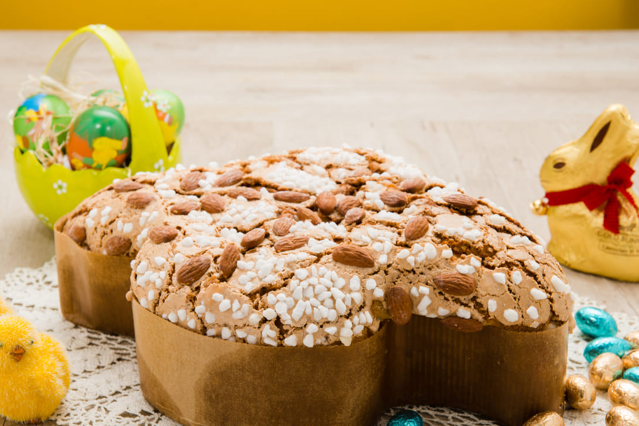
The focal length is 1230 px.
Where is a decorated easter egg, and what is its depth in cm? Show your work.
Pixel: (98, 139)
Endpoints: (71, 162), (123, 118)
Size in pixels = √((123 − 71)² + (162 − 118)²) = 68 px
True size ≈ 4.3 cm
Depth = focal length × true size / size in pixels = 1230 × 4.3 / 68 = 77.8 cm
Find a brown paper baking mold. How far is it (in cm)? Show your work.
Pixel: (343, 379)
Endpoints: (141, 384), (565, 370)
Size in pixels = √((565 − 141)² + (384 − 370)²) = 424 px
True size ≈ 21.1 cm
Depth = focal length × true size / size in pixels = 1230 × 21.1 / 424 = 61.2 cm
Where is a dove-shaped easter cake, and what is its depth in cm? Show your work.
Pixel: (326, 294)
Endpoints: (60, 261), (571, 327)
Size in pixels = √((571 − 60)² + (327 − 261)²) = 515 px
True size ≈ 25.8 cm
Depth = focal length × true size / size in pixels = 1230 × 25.8 / 515 = 61.6 cm
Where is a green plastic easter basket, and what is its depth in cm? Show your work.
Pixel: (143, 126)
Endpoints: (49, 226), (133, 56)
Size in pixels = √((133 − 49)² + (226 − 56)²) = 190 px
True size ≈ 11.9 cm
Depth = focal length × true size / size in pixels = 1230 × 11.9 / 190 = 77.0 cm
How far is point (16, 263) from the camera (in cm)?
79.0
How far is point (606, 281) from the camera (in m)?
0.772
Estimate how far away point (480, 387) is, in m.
0.629
